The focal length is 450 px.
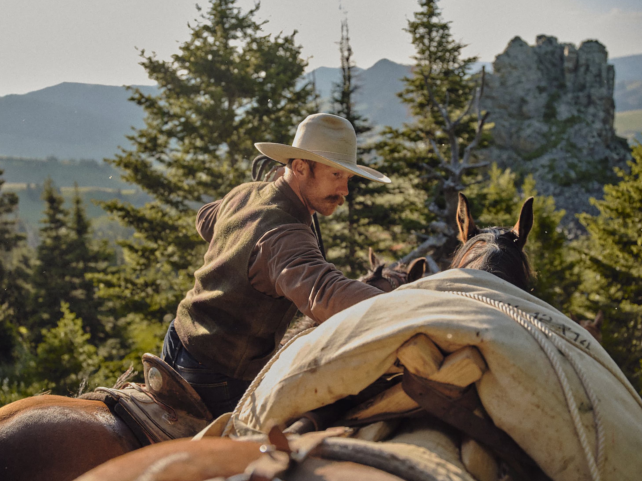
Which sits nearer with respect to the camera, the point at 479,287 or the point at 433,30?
the point at 479,287

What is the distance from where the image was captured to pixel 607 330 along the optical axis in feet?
45.0

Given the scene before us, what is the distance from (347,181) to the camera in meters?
2.47

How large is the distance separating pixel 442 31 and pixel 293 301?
23330 mm

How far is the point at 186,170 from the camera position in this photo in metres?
14.7

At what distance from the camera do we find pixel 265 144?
254cm

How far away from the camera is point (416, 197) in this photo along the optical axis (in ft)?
59.9

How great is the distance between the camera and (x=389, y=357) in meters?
1.14

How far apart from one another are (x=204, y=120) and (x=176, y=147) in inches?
67.1

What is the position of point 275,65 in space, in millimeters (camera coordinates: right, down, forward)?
(-1565, -5996, 15453)

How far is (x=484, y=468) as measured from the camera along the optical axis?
1.10 metres

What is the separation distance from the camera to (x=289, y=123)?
14294 millimetres

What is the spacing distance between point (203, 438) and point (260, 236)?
1138mm

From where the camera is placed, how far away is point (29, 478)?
1743 mm

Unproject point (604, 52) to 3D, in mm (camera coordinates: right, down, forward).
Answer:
(38206, -25438, 60582)

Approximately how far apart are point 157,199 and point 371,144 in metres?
8.20

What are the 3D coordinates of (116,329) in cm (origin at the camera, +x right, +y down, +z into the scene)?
(-1008, 438, 2221)

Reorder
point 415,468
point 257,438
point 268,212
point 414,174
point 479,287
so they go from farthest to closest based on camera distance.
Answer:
point 414,174 > point 268,212 > point 479,287 > point 257,438 > point 415,468

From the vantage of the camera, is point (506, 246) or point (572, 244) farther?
point (572, 244)

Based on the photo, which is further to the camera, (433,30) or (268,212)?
(433,30)

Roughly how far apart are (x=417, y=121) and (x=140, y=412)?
1843 centimetres

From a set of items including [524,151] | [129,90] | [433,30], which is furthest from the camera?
[524,151]

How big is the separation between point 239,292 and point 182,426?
2.44 ft
